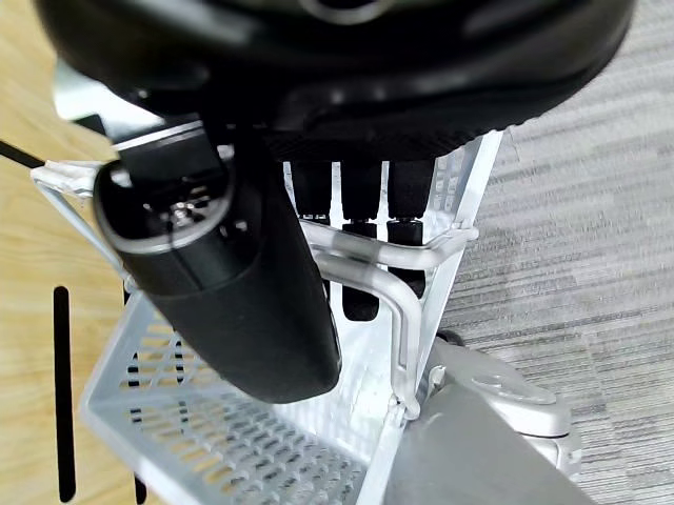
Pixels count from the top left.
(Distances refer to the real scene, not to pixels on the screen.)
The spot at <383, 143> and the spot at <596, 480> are 72.2 centimeters apart.
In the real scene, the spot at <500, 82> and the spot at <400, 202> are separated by 6.3 centimeters, point to point.
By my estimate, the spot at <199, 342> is 6.5 centimeters from the camera.
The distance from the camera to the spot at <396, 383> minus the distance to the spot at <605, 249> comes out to -40.9 centimeters.
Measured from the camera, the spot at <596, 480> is 51.6 centimeters away.
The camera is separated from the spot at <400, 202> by 11.3 centimeters.
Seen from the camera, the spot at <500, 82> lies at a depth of 5.1 centimeters.
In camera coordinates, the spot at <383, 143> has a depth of 7.0 centimeters.
